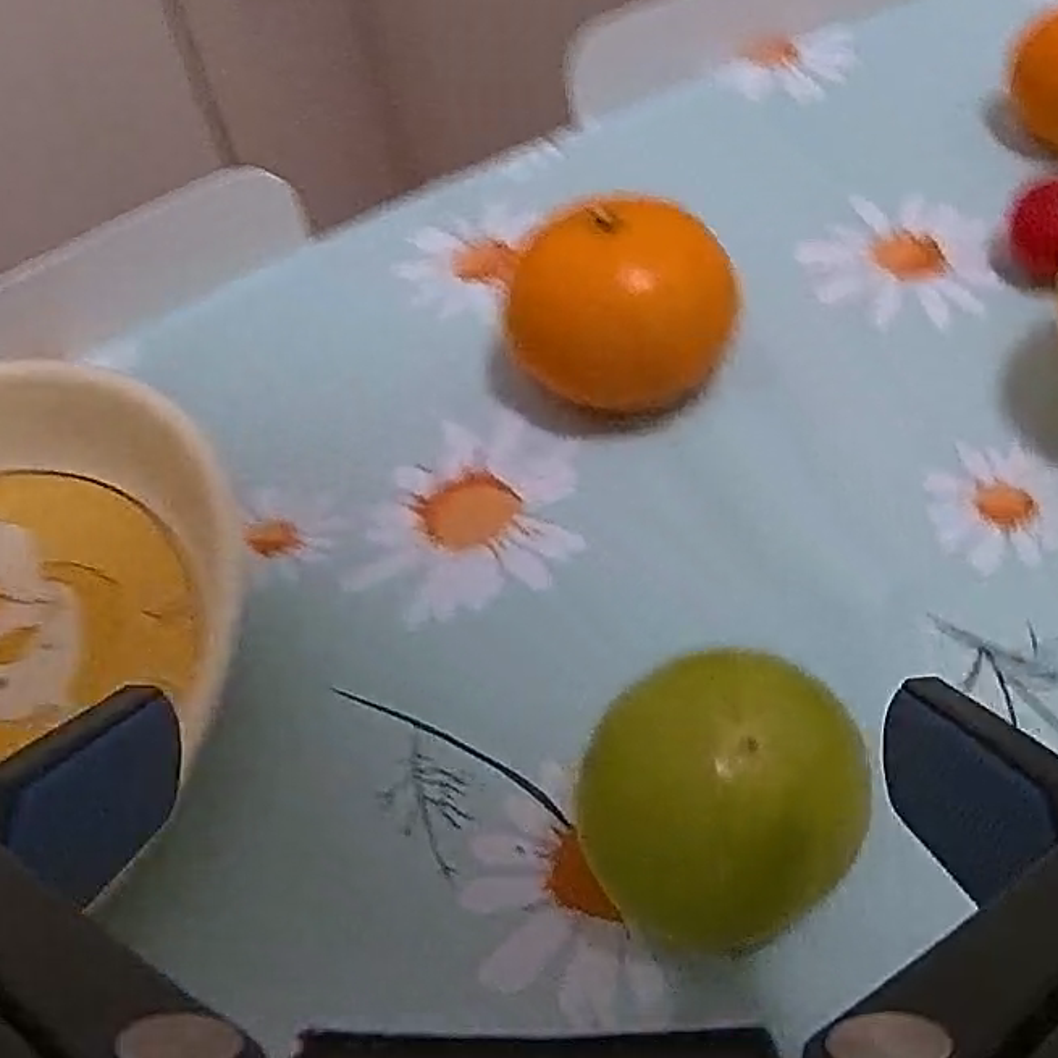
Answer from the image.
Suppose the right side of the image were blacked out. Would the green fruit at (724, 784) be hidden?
yes
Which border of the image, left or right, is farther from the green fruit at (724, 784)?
left
